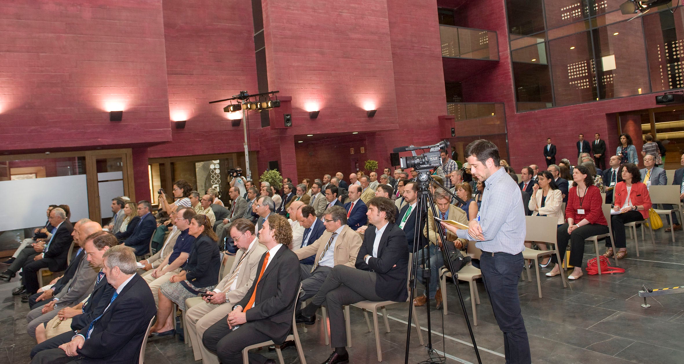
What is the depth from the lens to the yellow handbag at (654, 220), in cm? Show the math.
Opposite edges: (649, 209), (659, 229)
Real size parallel to the image plane: about 28.2 cm
Size in the image = sqrt((659 - 649)^2 + (229 - 209)^2) = 22 px
Focal length: about 460 px
Distance = focal length * real size / size in the image = 460 * 28.2 / 22 = 589.6 cm
